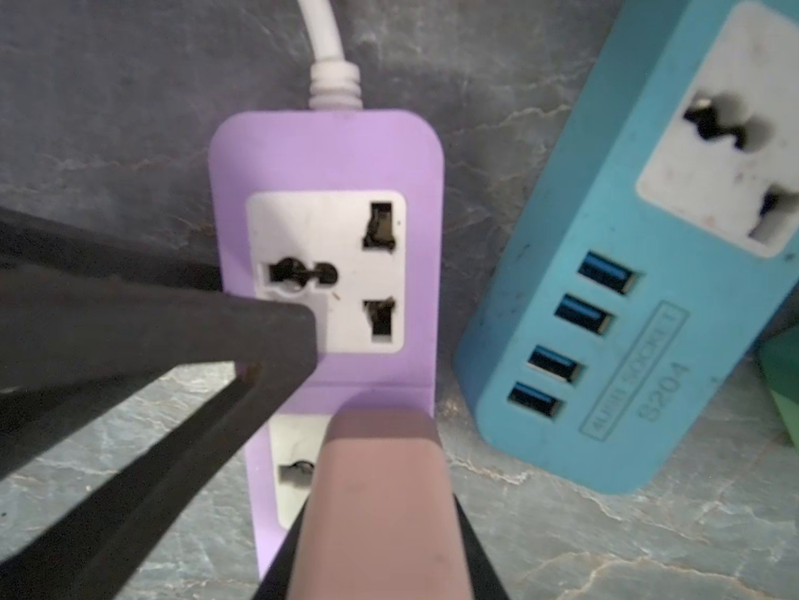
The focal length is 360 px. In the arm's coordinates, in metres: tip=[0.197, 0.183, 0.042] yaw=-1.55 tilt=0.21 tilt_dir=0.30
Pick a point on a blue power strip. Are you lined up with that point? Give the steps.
Blue power strip: pixel (651, 263)
Where the gripper would land: (378, 437)
Gap right in the picture ≈ 0.058 m
Gap up in the picture ≈ 0.062 m
Picture right, in the arm's axes = (cos(yaw), sin(yaw)) = (cos(-1.55), sin(-1.55)) = (0.021, -1.000)
Picture up, in the arm's axes = (-sin(yaw), cos(yaw)) = (1.000, 0.021)
Move = gap right · picture right + gap up · picture up = 0.058 · (0.021, -1.000) + 0.062 · (1.000, 0.021) = (0.063, -0.057) m
Target = tip + move = (0.197, 0.183) + (0.063, -0.057) = (0.260, 0.126) m
Distance to move = √(0.063² + (-0.057)²) = 0.085 m
Lined up (within 0.02 m)? 0.085 ≥ 0.02, so no
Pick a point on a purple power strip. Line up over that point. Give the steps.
Purple power strip: pixel (274, 150)
Where the gripper would land: (378, 437)
Gap right in the picture ≈ -0.019 m
Gap up in the picture ≈ 0.083 m
Picture right, in the arm's axes = (cos(yaw), sin(yaw)) = (cos(-1.55), sin(-1.55)) = (0.021, -1.000)
Picture up, in the arm's axes = (-sin(yaw), cos(yaw)) = (1.000, 0.021)
Move = gap right · picture right + gap up · picture up = -0.019 · (0.021, -1.000) + 0.083 · (1.000, 0.021) = (0.083, 0.021) m
Target = tip + move = (0.197, 0.183) + (0.083, 0.021) = (0.280, 0.204) m
Distance to move = √(0.083² + 0.021²) = 0.086 m
Lined up before moving (within 0.02 m)? 0.086 ≥ 0.02, so no
